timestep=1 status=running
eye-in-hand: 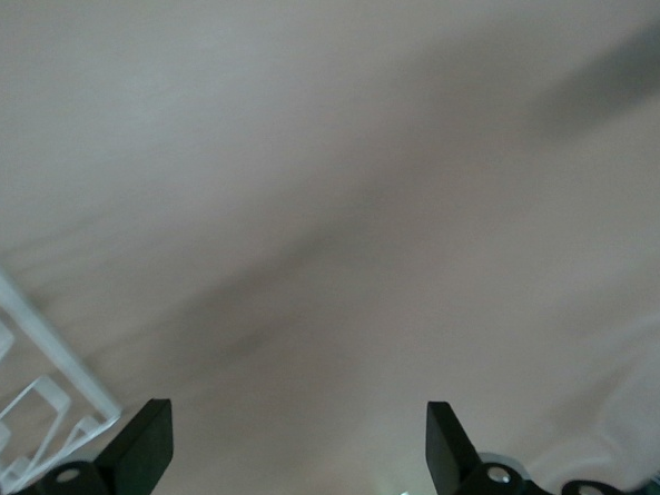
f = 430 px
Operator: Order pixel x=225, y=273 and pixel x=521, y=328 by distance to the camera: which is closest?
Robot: pixel x=225, y=273
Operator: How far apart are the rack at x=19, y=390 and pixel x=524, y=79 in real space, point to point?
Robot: 66.2 cm
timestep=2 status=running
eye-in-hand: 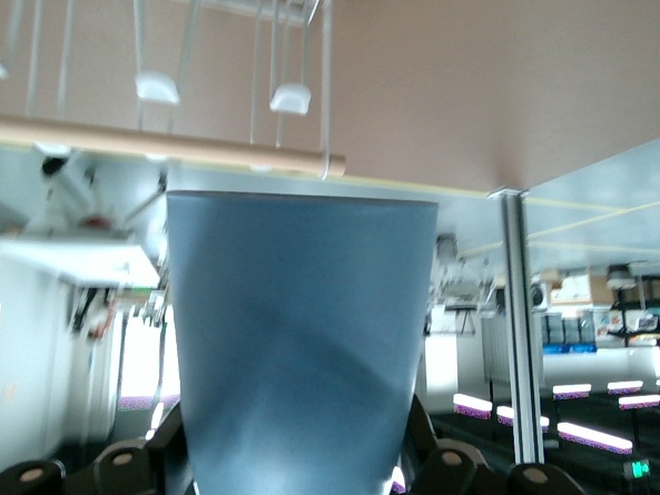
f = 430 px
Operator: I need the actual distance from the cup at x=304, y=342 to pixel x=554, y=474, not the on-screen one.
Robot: 6.7 cm
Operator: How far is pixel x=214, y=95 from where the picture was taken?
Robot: 51.1 cm
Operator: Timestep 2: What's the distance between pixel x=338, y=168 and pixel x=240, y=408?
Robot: 20.0 cm
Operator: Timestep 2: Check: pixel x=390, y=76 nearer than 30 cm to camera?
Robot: no
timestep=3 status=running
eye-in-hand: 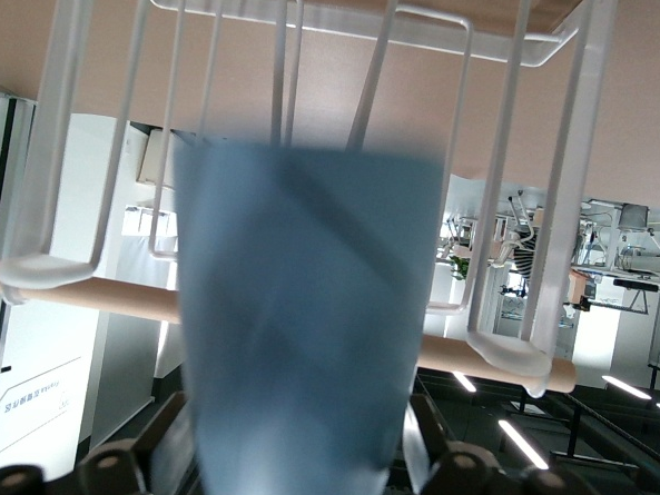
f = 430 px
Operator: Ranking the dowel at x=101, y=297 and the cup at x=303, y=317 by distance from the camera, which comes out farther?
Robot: the dowel
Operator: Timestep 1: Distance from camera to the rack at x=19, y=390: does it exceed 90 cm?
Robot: no
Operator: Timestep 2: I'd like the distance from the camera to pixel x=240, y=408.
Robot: 11.3 cm
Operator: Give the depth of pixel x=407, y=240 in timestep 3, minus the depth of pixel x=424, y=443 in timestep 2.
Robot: -2.4 cm
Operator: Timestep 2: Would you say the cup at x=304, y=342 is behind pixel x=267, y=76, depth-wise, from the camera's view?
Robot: no
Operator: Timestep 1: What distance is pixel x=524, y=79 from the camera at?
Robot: 51.2 cm
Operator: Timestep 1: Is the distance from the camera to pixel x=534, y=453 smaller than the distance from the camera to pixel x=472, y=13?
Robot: no
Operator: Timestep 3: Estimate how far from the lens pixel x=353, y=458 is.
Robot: 10.9 cm
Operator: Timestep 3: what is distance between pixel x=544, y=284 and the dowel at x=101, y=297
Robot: 17.5 cm
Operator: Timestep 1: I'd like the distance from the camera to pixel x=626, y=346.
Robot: 65.8 cm
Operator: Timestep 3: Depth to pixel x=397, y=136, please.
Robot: 43.5 cm
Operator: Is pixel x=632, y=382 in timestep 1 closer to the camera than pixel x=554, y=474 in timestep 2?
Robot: no
